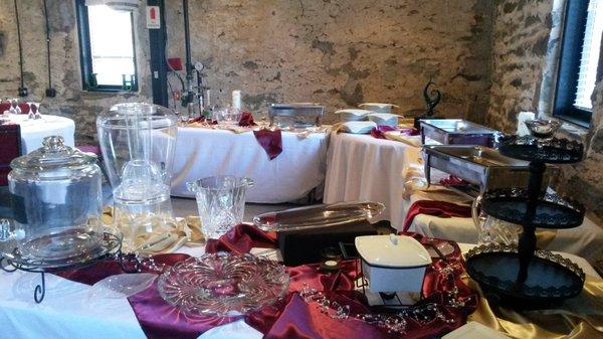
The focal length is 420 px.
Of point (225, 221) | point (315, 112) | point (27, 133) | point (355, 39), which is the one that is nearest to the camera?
point (225, 221)

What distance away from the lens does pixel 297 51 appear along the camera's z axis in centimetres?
381

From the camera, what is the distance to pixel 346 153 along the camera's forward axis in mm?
2752

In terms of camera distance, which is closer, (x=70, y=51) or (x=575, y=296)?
(x=575, y=296)

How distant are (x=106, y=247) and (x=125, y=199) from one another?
6.2 inches

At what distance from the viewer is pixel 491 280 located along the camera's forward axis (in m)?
0.78

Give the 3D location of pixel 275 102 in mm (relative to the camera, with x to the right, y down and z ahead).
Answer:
(-241, -634, 3975)

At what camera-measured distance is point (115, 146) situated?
3.86 feet

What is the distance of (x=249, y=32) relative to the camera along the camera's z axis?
12.5 feet

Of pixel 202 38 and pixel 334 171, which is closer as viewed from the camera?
pixel 334 171

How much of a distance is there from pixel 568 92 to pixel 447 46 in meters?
1.77

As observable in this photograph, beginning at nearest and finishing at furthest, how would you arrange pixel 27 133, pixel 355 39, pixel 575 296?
1. pixel 575 296
2. pixel 27 133
3. pixel 355 39

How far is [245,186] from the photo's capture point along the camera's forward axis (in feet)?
3.62

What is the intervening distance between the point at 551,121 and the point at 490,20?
3.13m

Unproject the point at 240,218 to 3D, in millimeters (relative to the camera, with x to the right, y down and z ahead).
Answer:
(-161, 131, 1119)

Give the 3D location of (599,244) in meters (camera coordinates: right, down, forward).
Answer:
(0.86, 0.22, 1.22)

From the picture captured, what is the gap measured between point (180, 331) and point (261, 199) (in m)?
2.41

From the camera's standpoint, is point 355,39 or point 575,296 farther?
point 355,39

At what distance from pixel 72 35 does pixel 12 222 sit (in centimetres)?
370

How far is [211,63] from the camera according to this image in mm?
3920

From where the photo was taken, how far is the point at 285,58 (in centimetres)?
384

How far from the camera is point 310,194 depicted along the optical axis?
3.26 metres

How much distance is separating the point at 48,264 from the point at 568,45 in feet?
7.45
